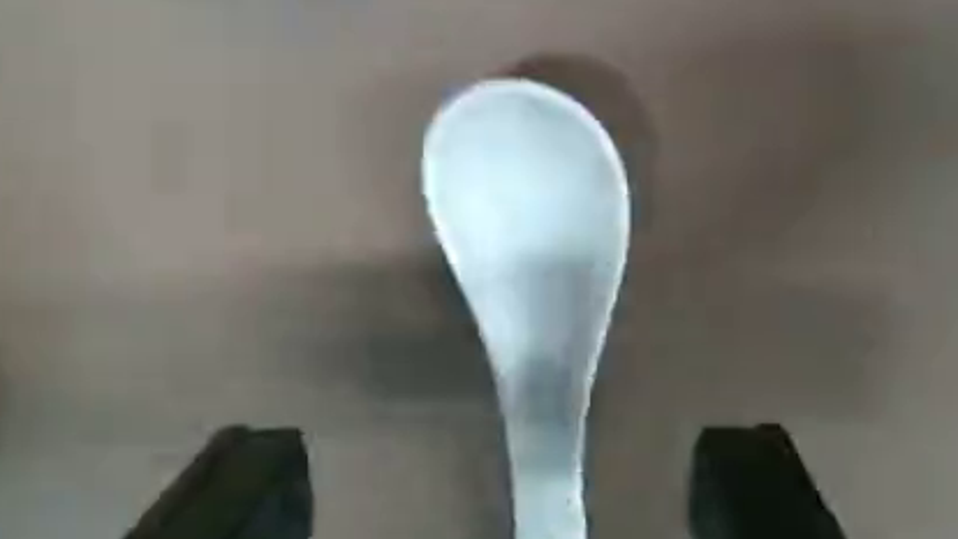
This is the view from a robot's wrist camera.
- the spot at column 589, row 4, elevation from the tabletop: 0.0 centimeters
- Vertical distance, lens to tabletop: 15.2 centimeters
